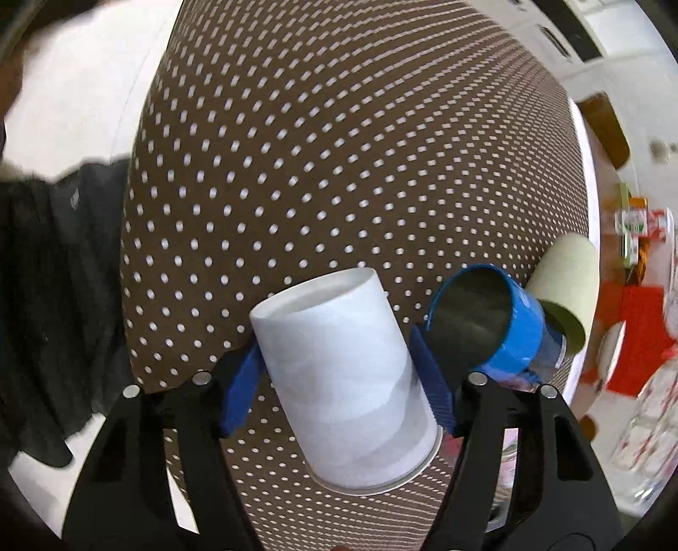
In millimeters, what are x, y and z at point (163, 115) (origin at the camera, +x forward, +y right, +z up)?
(101, -97, 80)

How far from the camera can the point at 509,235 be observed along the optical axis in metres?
0.19

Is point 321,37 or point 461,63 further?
point 461,63

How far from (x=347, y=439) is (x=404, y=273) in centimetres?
10.1

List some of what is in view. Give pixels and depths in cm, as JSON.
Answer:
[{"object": "brown dotted tablecloth", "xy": [339, 148], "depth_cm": 13.6}, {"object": "white paper cup", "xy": [343, 373], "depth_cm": 8.0}, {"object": "beige cup", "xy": [564, 293], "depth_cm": 14.3}, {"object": "blue cup", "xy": [487, 326], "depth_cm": 12.8}]

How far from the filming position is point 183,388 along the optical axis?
6.6 cm

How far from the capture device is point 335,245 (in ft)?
0.46

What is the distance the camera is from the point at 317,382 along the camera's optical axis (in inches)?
3.16

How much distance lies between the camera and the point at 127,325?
0.10 meters

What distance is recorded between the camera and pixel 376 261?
14.7cm

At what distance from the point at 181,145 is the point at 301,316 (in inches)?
4.23

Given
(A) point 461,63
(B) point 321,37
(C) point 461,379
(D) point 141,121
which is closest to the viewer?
(C) point 461,379

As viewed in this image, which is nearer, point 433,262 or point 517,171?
point 433,262

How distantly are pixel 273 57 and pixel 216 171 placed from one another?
0.08 metres

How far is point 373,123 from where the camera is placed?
14.2 cm

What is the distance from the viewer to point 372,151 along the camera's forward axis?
0.14m

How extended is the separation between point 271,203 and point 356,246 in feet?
0.17

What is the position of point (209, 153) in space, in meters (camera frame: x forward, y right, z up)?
(0.113, -0.067, 0.055)
